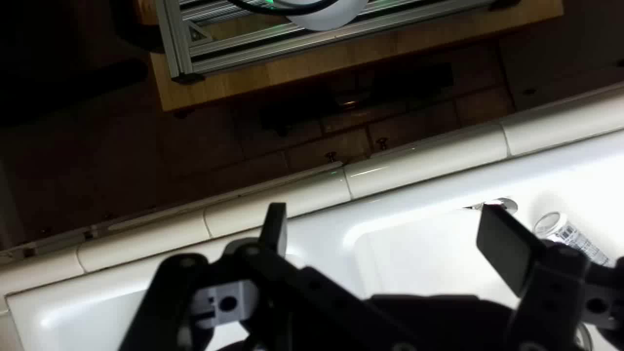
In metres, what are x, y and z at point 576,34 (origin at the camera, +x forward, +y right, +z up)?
(1.168, 0.855, 0.465)

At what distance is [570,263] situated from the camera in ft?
0.358

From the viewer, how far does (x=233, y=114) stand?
1.320 metres

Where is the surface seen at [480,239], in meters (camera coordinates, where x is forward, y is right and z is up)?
(0.158, 0.073, -0.028)

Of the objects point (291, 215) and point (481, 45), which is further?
point (481, 45)

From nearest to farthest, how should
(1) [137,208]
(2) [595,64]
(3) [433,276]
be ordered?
(3) [433,276] → (2) [595,64] → (1) [137,208]

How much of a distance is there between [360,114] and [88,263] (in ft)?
3.420

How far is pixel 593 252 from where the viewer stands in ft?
1.748

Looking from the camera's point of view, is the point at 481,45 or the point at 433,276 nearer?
the point at 433,276

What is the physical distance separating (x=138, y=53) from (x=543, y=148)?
4.618 ft

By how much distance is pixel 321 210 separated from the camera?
36.7 cm

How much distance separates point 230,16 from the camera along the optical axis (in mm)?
533

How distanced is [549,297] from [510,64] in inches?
52.82

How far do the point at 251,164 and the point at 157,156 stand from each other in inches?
14.42

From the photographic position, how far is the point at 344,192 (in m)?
0.359

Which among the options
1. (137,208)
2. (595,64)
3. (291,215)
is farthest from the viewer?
(137,208)

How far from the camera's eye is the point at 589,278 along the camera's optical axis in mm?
107

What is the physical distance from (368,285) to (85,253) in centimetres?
31.1

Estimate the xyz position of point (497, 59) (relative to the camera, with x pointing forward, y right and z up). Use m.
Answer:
(1.220, 0.622, 0.400)

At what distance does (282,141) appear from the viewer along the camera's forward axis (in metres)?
1.316

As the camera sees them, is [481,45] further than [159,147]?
No

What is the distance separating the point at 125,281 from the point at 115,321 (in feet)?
0.402

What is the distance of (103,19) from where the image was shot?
1.350 meters
